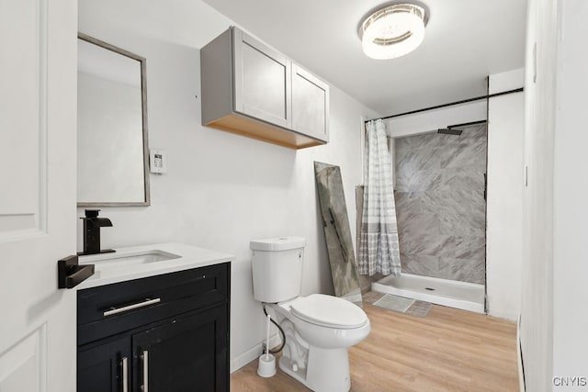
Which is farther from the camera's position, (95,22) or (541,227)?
(95,22)

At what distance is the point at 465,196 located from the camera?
136 inches

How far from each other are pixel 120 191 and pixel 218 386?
100cm

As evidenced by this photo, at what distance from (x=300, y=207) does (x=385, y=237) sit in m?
1.29

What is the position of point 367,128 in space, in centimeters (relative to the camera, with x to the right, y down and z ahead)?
(90, -83, 329)

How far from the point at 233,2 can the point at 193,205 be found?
4.27 ft

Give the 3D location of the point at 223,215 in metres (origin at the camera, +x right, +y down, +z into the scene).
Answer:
(-0.47, 0.13, 1.77)

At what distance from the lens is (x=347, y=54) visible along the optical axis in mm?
2254

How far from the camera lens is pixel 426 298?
9.87ft

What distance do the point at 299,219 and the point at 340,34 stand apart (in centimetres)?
151

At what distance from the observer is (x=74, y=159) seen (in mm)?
610

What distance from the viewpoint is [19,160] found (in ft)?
1.46

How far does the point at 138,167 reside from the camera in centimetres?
137

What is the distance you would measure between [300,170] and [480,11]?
1.66 m

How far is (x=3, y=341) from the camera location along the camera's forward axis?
15.5 inches

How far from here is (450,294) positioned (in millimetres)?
3232

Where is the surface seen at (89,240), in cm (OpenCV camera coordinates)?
(-87, 19, 113)

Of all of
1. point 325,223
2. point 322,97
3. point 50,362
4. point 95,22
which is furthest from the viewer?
point 325,223

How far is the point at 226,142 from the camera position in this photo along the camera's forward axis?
1.79 m

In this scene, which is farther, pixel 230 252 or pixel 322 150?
pixel 322 150

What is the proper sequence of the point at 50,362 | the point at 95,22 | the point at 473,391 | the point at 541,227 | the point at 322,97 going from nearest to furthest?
the point at 50,362
the point at 541,227
the point at 95,22
the point at 473,391
the point at 322,97

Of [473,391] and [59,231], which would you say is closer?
[59,231]

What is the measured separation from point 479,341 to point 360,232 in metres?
1.46
